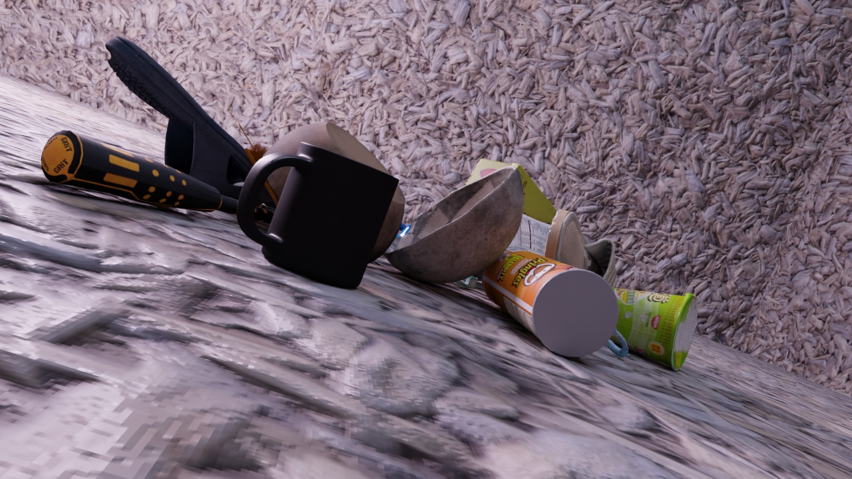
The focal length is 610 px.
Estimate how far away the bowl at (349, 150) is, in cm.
64.2
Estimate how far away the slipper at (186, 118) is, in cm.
66.7
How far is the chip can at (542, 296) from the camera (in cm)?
61.8
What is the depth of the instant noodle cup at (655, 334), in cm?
79.4
